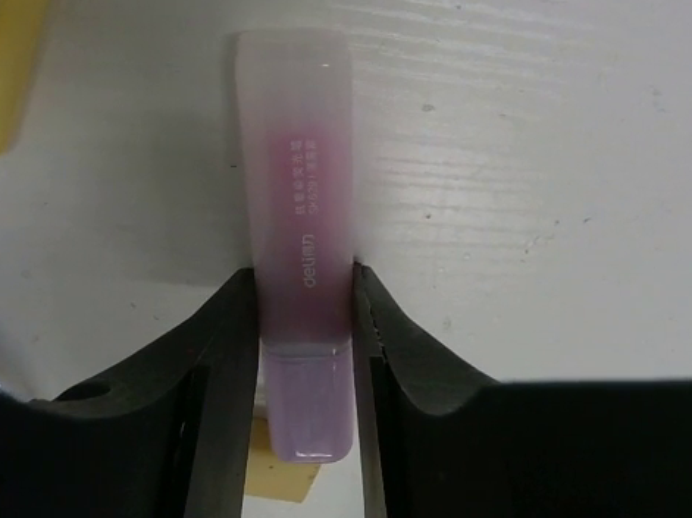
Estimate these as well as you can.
the pink bar camera distance (centimeters) = 13
depth to the small yellow eraser (centimeters) = 18
distance from the pink bar at [296, 203] to the small yellow eraser at [281, 474] (centimeters) = 9
